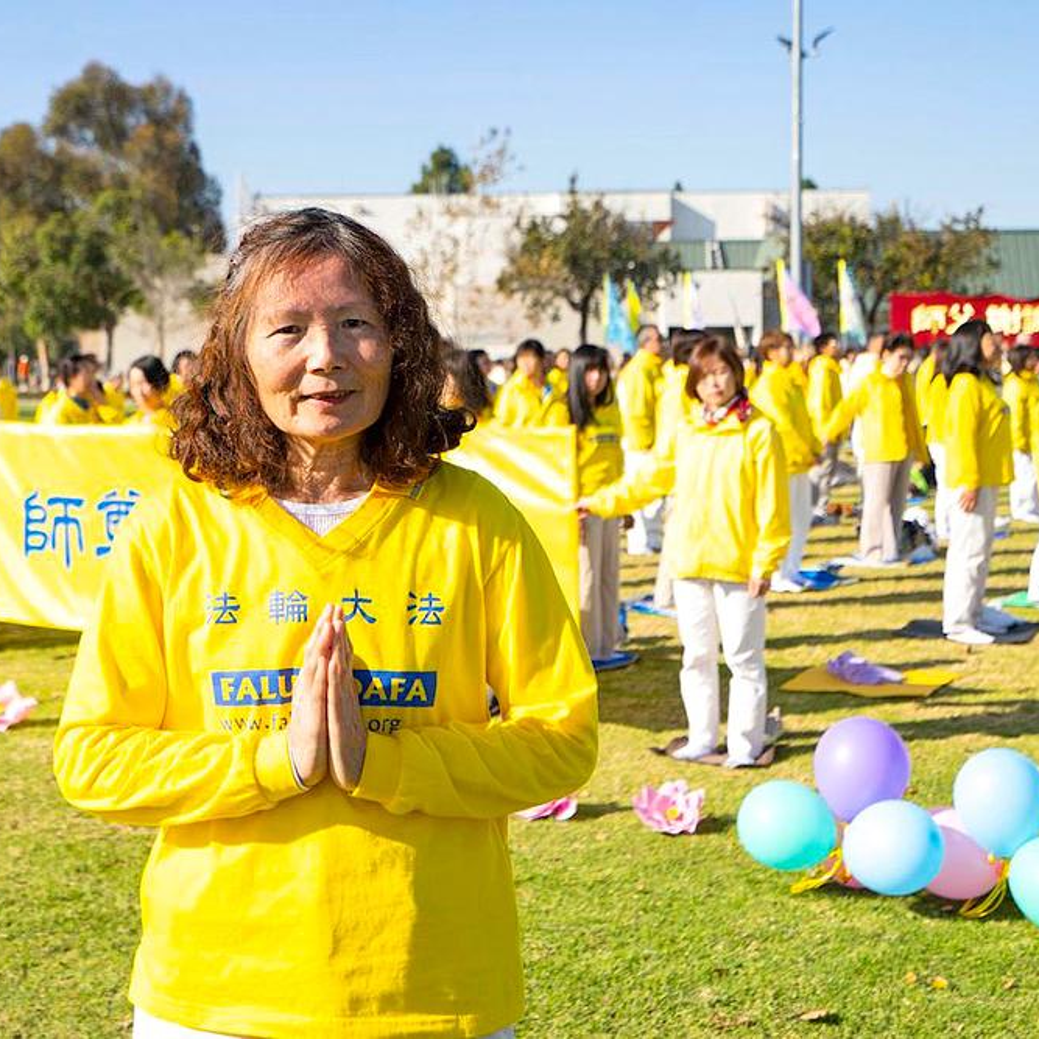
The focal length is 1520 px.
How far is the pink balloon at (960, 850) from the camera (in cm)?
516.8
